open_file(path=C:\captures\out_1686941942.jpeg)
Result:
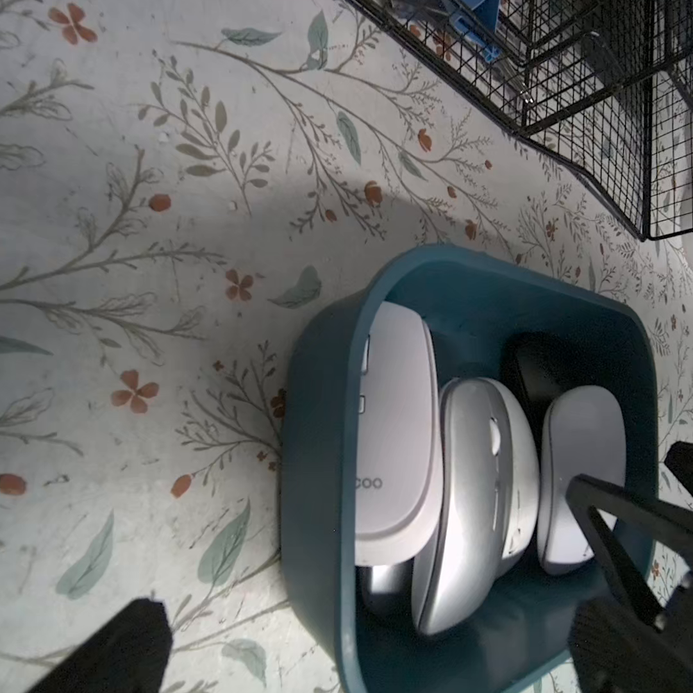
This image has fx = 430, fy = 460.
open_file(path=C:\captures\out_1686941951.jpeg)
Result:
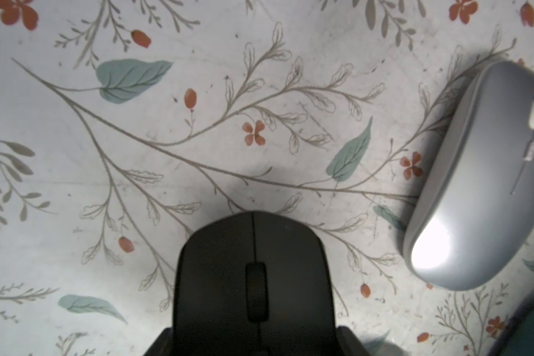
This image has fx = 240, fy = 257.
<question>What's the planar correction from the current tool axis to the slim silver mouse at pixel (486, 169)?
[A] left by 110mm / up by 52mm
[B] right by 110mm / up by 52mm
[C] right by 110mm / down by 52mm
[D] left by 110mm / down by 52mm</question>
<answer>B</answer>
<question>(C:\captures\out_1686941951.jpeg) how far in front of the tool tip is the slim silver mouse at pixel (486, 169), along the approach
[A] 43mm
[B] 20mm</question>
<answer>A</answer>
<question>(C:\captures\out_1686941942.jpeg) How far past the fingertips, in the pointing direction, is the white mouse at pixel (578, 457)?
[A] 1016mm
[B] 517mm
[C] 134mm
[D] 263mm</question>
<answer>C</answer>
